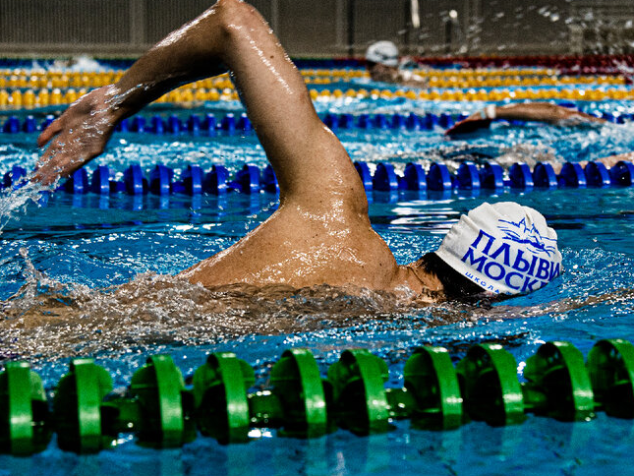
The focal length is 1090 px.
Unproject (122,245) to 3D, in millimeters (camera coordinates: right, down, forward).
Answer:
(-713, 27, 4015)

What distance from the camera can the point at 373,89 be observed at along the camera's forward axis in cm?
1098

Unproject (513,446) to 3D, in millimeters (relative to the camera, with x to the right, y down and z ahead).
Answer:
(379, 403, 2102)

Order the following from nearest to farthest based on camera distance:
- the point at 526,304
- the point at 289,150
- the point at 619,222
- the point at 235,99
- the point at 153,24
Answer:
the point at 289,150, the point at 526,304, the point at 619,222, the point at 235,99, the point at 153,24

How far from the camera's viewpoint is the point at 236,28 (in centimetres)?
256

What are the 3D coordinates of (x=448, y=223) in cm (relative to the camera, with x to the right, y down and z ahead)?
(57, -6, 469)

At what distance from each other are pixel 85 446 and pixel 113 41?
1633 cm

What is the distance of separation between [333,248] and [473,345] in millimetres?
406

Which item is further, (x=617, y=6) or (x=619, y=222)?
(x=617, y=6)

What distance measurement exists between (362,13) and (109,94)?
52.5 ft

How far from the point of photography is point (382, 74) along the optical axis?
11.1 metres

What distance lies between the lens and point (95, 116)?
264 centimetres

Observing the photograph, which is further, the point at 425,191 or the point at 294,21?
the point at 294,21

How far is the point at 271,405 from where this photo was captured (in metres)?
2.20

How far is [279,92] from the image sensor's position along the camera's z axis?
2530 millimetres

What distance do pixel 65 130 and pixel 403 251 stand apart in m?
1.69

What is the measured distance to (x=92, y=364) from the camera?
2.11 meters

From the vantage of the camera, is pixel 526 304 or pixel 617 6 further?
pixel 617 6

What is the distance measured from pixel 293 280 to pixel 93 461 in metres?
0.78

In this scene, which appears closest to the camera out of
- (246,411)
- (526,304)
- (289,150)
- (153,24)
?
(246,411)

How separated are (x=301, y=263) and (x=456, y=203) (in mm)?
2706

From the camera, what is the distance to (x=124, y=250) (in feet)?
12.8

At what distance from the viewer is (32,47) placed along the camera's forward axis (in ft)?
57.6
